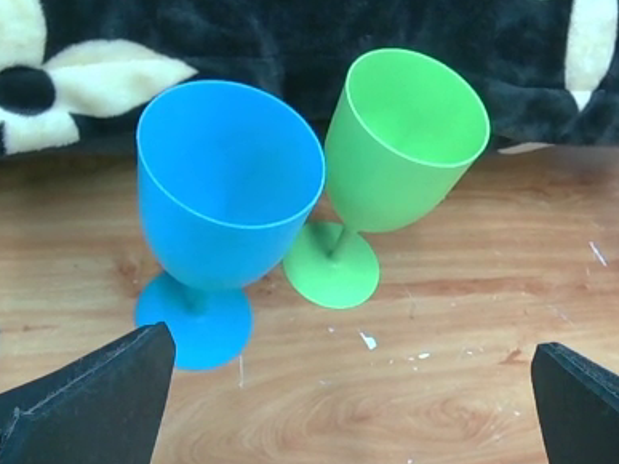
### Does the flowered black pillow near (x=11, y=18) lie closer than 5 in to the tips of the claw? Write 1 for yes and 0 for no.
0

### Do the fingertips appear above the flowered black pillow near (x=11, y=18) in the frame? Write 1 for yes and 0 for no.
0

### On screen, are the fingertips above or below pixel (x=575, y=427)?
above

